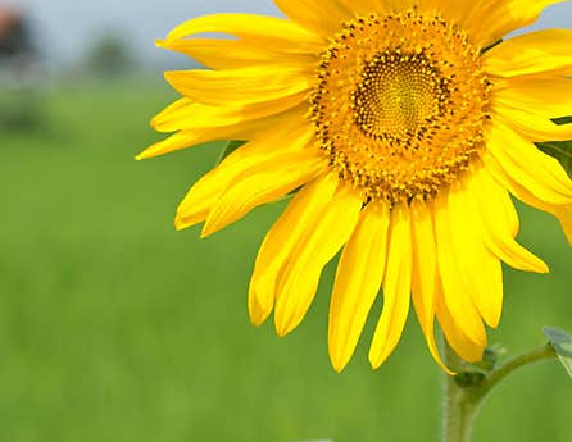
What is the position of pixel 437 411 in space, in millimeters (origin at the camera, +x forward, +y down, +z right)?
(4183, 672, 533)

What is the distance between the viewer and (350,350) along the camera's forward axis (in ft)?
3.32

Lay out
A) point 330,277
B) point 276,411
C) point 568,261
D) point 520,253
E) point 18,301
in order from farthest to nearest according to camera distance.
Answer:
point 568,261 > point 18,301 > point 330,277 > point 276,411 > point 520,253

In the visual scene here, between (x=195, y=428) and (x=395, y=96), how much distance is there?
10.0 ft

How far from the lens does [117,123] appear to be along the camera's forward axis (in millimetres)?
29580

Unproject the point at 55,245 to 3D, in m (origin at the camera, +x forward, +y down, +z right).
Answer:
(9.05, 0.19, -1.77)

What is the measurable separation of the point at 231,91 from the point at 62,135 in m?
23.8

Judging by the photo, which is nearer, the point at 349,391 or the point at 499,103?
the point at 499,103

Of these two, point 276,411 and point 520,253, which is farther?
point 276,411

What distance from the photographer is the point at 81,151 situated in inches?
774

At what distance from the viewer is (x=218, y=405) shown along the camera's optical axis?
4.26 metres

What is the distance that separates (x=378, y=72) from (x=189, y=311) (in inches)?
209

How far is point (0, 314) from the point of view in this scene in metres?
6.19

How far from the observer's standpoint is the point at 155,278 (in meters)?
7.38

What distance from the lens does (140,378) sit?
478 centimetres

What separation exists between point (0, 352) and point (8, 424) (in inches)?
45.4

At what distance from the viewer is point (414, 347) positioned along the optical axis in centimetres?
582

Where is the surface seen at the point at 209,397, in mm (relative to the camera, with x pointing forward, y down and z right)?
(4340, 651, -281)

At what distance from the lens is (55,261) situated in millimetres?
8141

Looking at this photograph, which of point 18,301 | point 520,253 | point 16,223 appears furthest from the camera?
point 16,223

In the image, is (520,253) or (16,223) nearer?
(520,253)

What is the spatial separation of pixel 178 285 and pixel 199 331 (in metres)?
1.45

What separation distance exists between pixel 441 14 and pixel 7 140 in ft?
73.3
